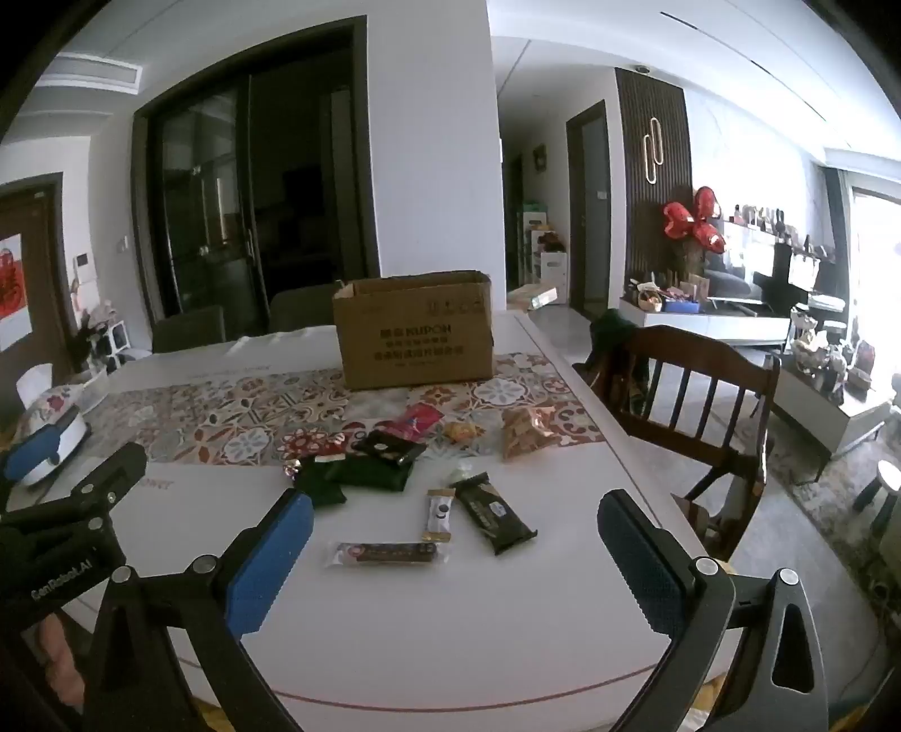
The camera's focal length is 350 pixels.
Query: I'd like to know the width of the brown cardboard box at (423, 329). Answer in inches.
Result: I'd say 8.9 inches.
